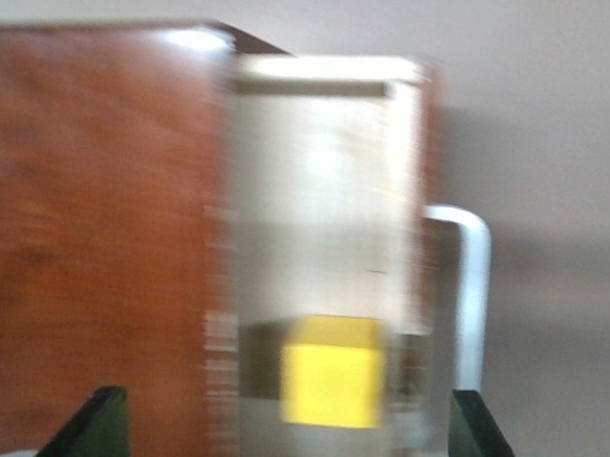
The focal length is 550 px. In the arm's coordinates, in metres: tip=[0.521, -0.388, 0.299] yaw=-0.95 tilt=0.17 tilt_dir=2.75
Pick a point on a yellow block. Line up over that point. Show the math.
Yellow block: at (331, 373)
Where the gripper would land: (348, 252)
Offset right in the picture ≈ -0.006 m
Offset up in the picture ≈ -0.062 m
Picture right, in the arm's axes = (cos(yaw), sin(yaw)) = (cos(-0.95), sin(-0.95)) = (0.582, -0.813)
Picture up, in the arm's axes = (-sin(yaw), cos(yaw)) = (0.813, 0.582)
Move = offset right · picture right + offset up · picture up = -0.006 · (0.582, -0.813) + (-0.062) · (0.813, 0.582) = (-0.054, -0.031) m
New position = tip + move = (0.521, -0.388) + (-0.054, -0.031) = (0.467, -0.419) m
Length of the move = √((-0.054)² + (-0.031)²) = 0.062 m
Already lined up (within 0.02 m)? 0.062 ≥ 0.02, so no
